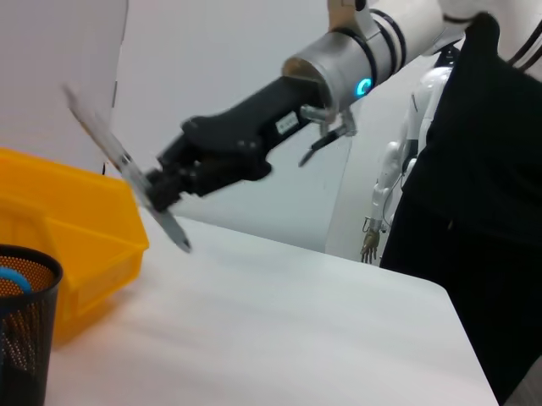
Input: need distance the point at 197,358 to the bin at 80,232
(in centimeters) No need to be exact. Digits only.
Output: 19
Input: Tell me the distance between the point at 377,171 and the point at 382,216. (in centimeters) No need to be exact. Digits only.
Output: 22
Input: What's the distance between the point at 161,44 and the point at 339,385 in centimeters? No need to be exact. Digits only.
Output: 59
